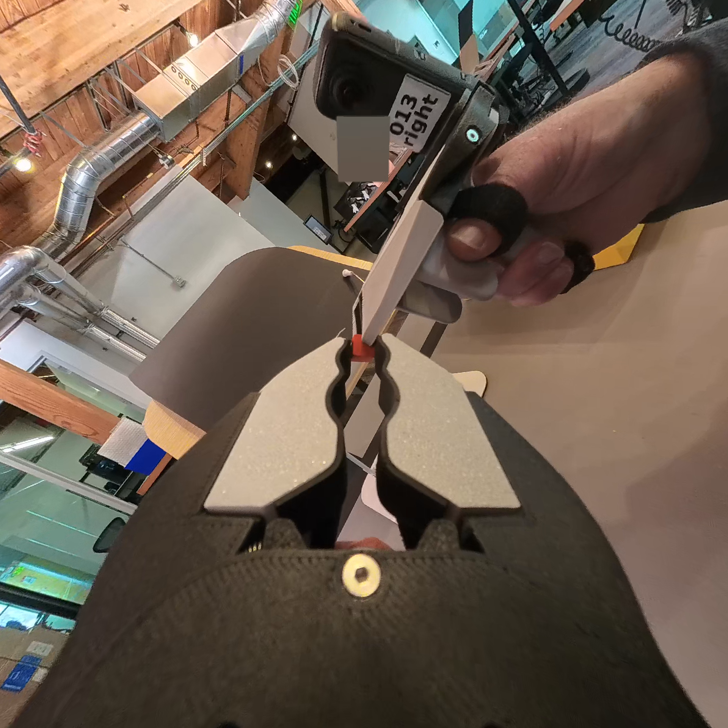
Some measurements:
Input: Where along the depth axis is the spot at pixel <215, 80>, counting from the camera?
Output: I'd estimate 302cm.
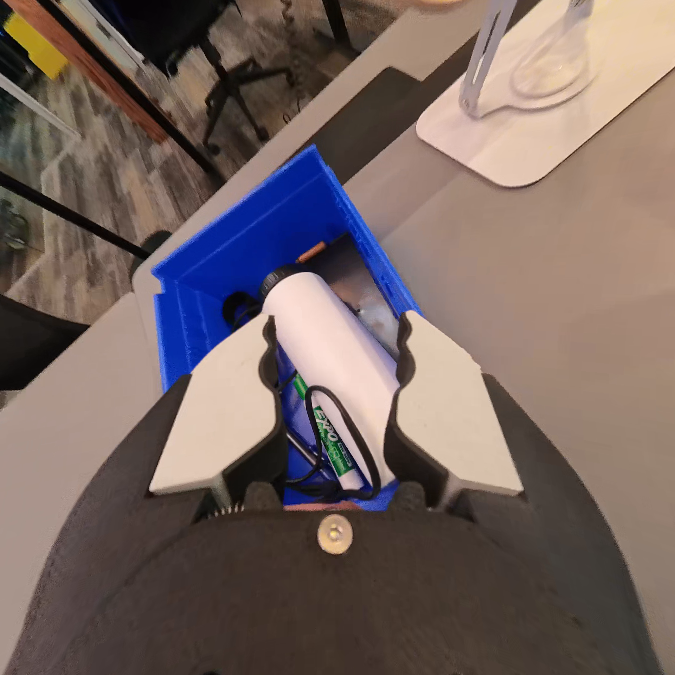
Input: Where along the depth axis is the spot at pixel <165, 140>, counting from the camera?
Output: I'd estimate 209cm.
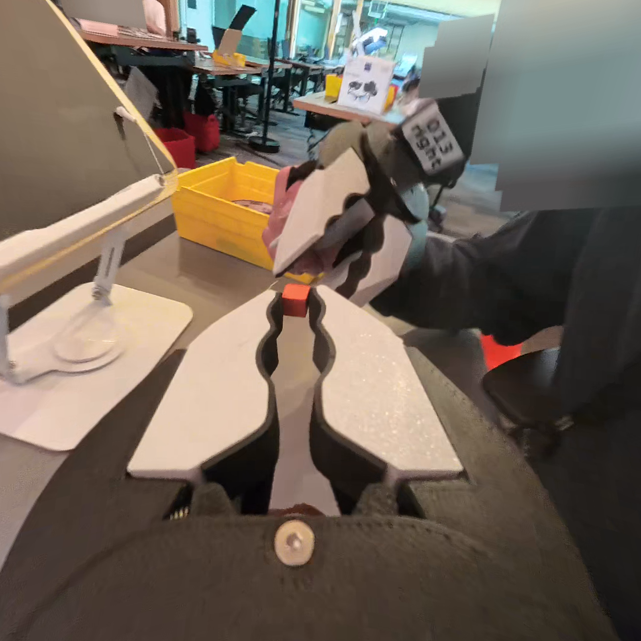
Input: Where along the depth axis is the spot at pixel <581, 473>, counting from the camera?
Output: I'd estimate 28cm.
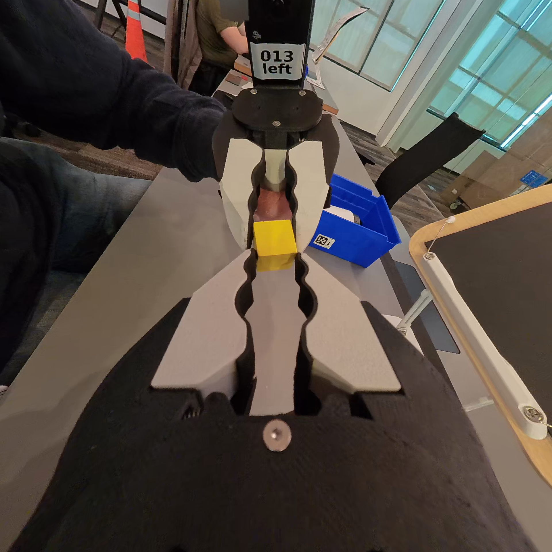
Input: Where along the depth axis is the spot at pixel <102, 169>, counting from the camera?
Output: I'd estimate 149cm.
